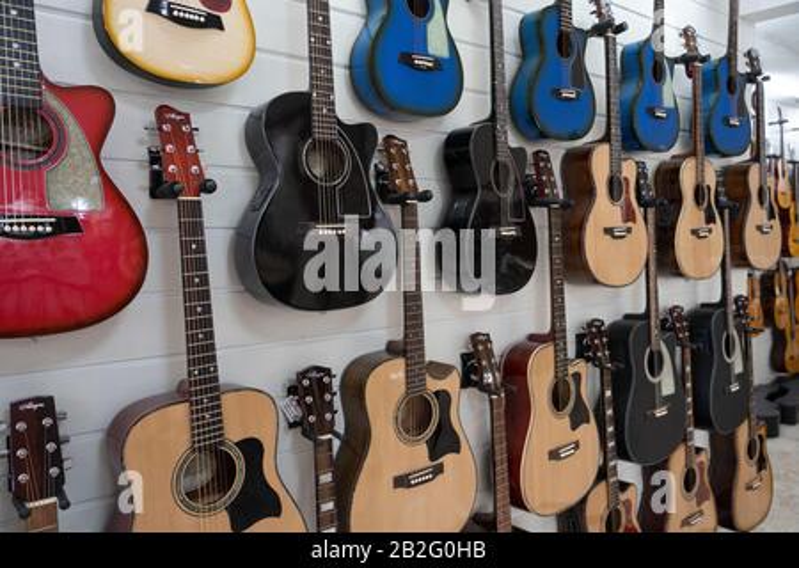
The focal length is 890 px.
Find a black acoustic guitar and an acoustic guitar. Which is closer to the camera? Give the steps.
Black acoustic guitar: at (645, 366), depth ≈ 285.1 cm
Acoustic guitar: at (205, 416), depth ≈ 183.4 cm
Depths: 183.4 < 285.1
Answer: acoustic guitar
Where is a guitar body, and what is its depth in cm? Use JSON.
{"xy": [306, 206], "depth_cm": 199.0}
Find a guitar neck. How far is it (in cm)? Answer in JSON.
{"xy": [199, 327], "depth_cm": 186.9}
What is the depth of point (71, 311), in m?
1.703
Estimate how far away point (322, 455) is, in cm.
203.6
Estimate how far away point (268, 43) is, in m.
2.115
